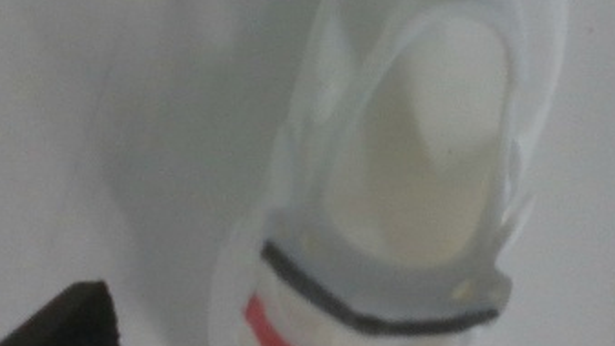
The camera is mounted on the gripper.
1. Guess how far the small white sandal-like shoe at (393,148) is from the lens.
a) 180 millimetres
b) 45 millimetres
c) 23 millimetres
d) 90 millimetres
a
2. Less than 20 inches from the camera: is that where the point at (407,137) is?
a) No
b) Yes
b
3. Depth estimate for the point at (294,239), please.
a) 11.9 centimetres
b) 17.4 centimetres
b
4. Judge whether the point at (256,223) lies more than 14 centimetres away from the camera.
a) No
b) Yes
b
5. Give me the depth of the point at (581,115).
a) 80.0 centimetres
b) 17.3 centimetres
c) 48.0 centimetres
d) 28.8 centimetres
b
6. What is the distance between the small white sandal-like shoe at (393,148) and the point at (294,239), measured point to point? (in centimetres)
2.9 centimetres
